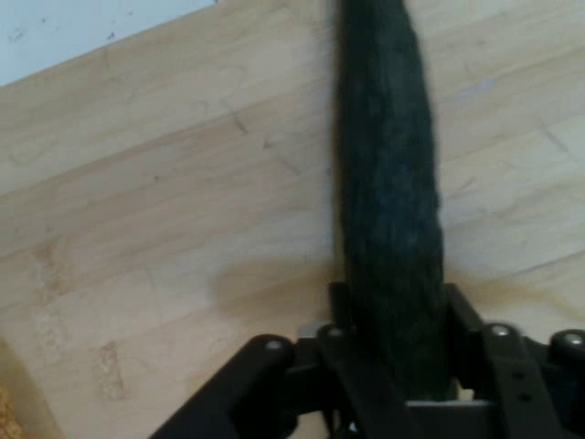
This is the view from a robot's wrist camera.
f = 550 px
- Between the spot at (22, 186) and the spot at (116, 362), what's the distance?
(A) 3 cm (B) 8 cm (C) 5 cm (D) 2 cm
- B
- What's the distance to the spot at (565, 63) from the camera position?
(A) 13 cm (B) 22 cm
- B
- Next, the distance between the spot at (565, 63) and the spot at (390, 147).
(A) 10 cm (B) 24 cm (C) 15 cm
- A
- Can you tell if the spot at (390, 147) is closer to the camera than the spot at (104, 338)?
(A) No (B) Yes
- B
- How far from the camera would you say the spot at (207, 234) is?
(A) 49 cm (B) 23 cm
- B
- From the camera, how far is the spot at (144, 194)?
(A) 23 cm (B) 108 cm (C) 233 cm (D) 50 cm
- A
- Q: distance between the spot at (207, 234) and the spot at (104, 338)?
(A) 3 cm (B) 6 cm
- B
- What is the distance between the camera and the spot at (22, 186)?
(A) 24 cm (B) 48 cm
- A
